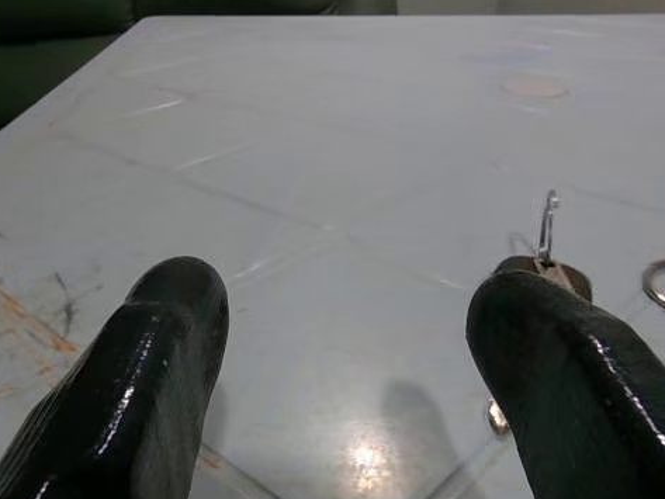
Question: the spot at pixel (x=130, y=248) further than 640 millimetres from cam
Answer: no

Question: Give an estimate of the distance between the spot at pixel (x=515, y=99) and the spot at pixel (x=168, y=279).
Answer: 429 millimetres

Question: What is the distance between the camera and the spot at pixel (x=515, y=99)?
Answer: 465 millimetres

Question: Need depth of the spot at pixel (x=650, y=255) from the camera.
Answer: 261 millimetres

Question: Work out which of the spot at pixel (x=281, y=89) and the spot at pixel (x=527, y=371) is closer to the camera.
Answer: the spot at pixel (x=527, y=371)

Question: Estimate the distance from the camera to the spot at pixel (x=549, y=165).
Answer: 348 millimetres

